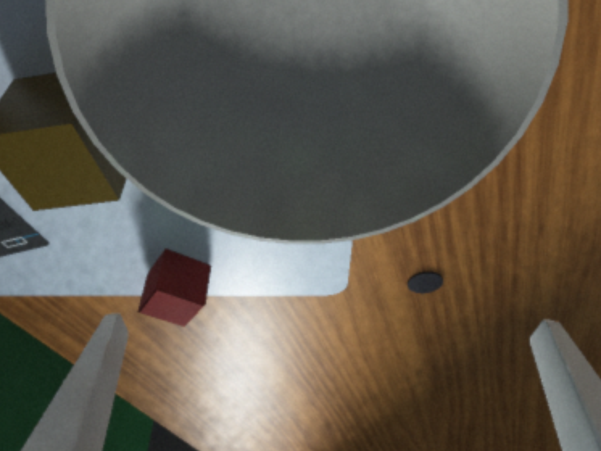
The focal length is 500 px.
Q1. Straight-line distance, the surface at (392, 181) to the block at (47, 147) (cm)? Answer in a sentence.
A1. The surface at (392, 181) and the block at (47, 147) are 16.1 cm apart.

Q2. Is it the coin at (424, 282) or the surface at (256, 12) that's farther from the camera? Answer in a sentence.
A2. From the camera's viewpoint, the farther of the coin at (424, 282) and the surface at (256, 12) is the coin at (424, 282).

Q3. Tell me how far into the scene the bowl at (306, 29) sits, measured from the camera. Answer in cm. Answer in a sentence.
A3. In camera coordinates, the bowl at (306, 29) has a depth of 21.6 cm.

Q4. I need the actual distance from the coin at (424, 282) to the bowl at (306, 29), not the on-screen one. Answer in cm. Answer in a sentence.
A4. The distance from the coin at (424, 282) to the bowl at (306, 29) is 20.9 cm.

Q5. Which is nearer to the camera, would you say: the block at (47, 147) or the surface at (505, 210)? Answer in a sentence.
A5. Looking at the block at (47, 147) and the surface at (505, 210), what sits nearer the lens is the block at (47, 147).

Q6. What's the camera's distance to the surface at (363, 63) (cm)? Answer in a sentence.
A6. The photo places the surface at (363, 63) at a depth of 22.8 cm.

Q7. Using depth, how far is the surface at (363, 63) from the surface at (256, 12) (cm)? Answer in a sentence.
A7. Measured in 3D, the distance from the surface at (363, 63) to the surface at (256, 12) is 5.3 cm.

